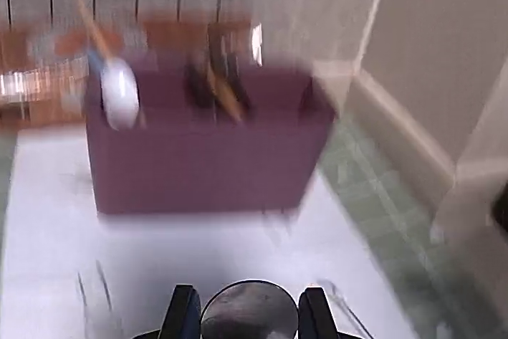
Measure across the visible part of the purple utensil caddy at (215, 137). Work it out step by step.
Physical span ≈ 17.8 cm
Edge pixels: (87, 140), (328, 136)
Span in pixels = sqrt((328 - 87)^2 + (140 - 136)^2) = 241 px
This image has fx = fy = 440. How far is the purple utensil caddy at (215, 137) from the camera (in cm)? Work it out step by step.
Depth = focal length * physical span / span in pixels = 440 * 17.8 / 241 = 32.5 cm
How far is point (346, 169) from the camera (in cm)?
44.7
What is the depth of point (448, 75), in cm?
38.1
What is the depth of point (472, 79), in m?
0.35
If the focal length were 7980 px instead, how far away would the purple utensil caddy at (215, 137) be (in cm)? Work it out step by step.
Depth = focal length * physical span / span in pixels = 7980 * 17.8 / 241 = 589.4 cm
